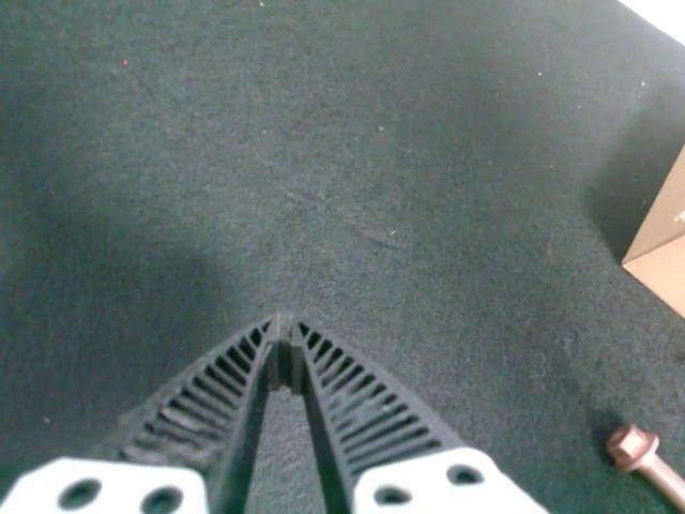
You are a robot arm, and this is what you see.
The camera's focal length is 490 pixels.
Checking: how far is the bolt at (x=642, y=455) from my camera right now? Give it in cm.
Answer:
Roughly 17.8 centimetres.
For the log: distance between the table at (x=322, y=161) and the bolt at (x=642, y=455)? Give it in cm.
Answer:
About 16.9 centimetres apart.
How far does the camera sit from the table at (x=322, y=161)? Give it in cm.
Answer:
21.6 centimetres.
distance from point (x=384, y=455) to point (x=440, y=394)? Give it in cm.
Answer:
I get 10.8 centimetres.
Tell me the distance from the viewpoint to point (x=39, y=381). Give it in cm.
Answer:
Roughly 14.8 centimetres.
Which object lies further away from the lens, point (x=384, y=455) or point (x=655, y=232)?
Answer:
Point (x=655, y=232) is further away.
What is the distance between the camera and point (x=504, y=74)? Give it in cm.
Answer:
It's 27.3 centimetres away.
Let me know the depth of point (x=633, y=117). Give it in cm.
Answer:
It's 28.6 centimetres away.
